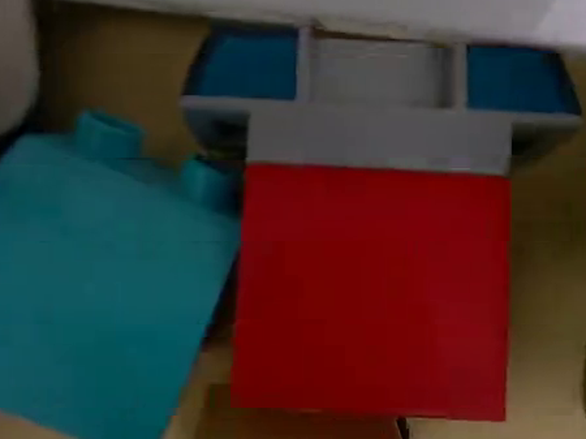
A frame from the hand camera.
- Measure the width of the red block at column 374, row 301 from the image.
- About 3 centimeters.
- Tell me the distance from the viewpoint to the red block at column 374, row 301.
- About 6 centimeters.
